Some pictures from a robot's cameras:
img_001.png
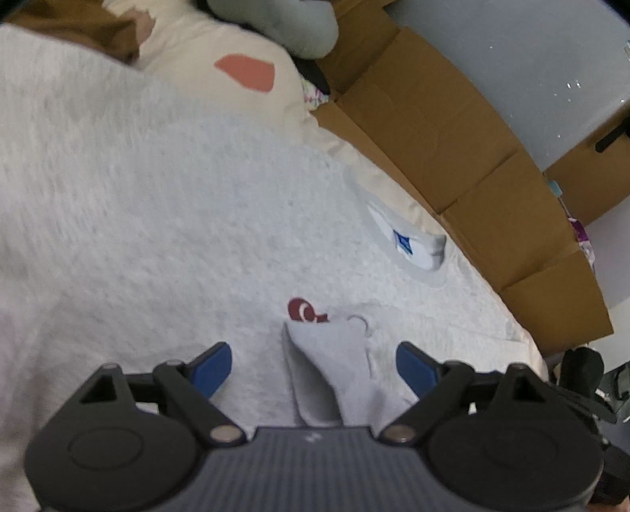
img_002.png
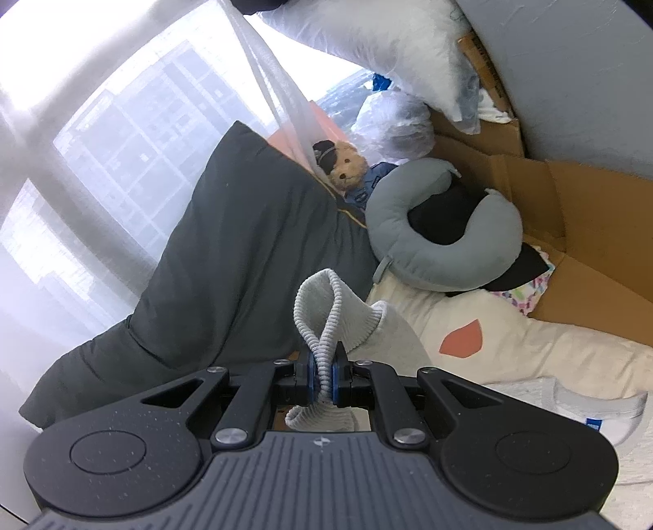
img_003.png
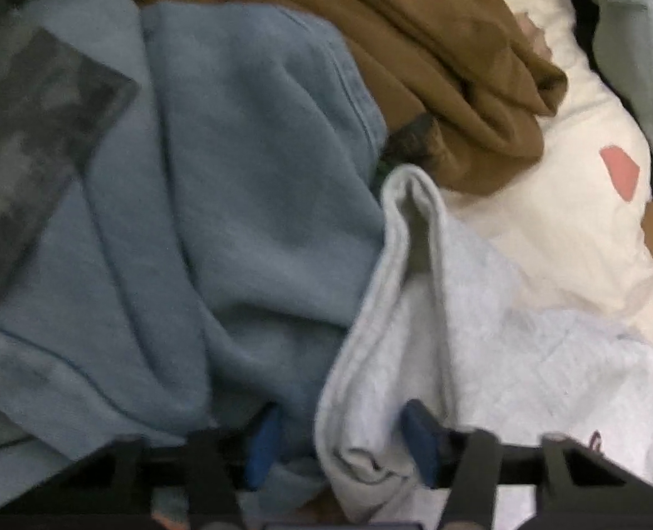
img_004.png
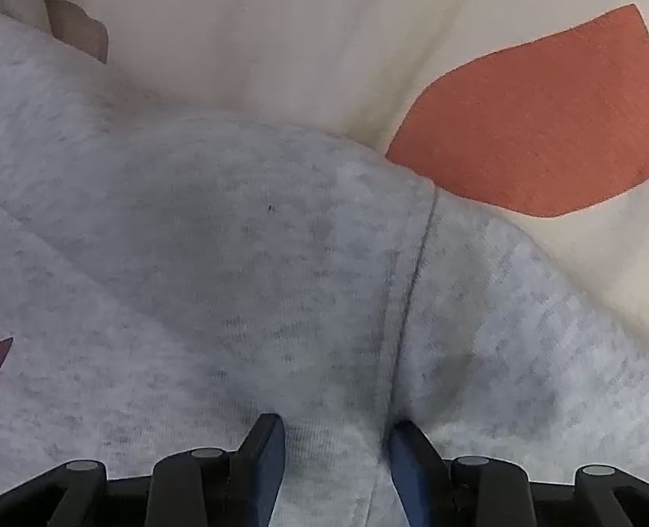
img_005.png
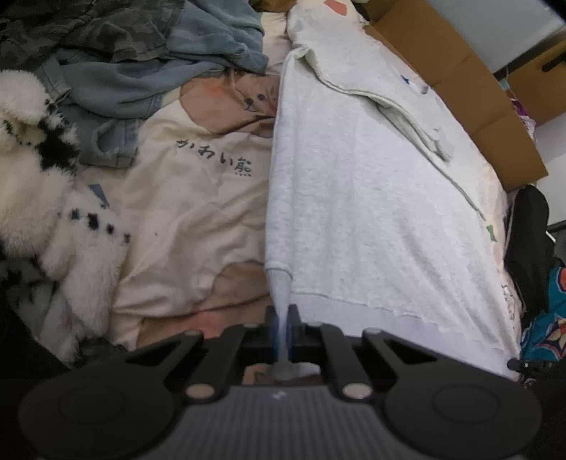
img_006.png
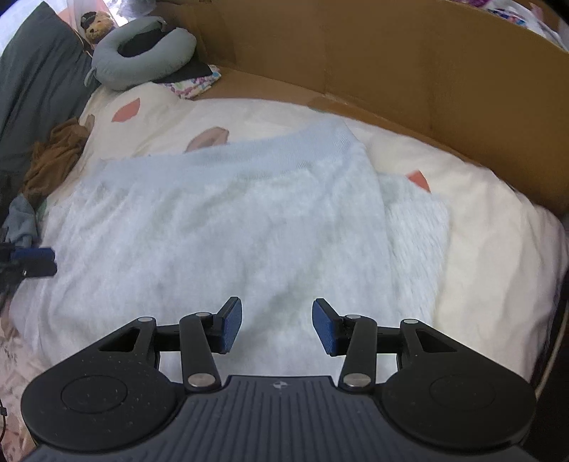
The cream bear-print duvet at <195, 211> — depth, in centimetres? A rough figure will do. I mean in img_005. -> Approximately 25 cm
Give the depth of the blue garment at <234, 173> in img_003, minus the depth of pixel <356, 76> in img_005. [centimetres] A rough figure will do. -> -30 cm
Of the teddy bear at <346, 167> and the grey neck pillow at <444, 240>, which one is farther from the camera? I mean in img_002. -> The teddy bear
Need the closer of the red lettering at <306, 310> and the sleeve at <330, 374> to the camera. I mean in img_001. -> The sleeve
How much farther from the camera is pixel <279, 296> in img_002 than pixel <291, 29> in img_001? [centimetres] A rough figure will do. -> 29 cm
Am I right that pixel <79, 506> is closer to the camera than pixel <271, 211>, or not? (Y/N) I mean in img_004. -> Y
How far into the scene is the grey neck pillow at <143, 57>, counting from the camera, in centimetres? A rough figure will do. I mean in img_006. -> Approximately 44 cm
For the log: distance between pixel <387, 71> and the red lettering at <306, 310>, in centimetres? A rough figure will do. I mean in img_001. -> Approximately 47 cm
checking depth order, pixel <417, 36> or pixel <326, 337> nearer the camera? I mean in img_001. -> Pixel <326, 337>
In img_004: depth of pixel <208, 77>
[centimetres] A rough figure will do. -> Approximately 20 cm
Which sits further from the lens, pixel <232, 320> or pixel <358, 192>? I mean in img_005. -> Pixel <358, 192>
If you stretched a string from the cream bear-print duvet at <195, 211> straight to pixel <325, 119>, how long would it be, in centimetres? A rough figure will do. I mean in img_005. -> Approximately 24 cm
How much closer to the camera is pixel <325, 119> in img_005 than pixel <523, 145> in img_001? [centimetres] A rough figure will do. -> 7 cm
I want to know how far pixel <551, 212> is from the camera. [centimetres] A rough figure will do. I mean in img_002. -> Approximately 44 cm
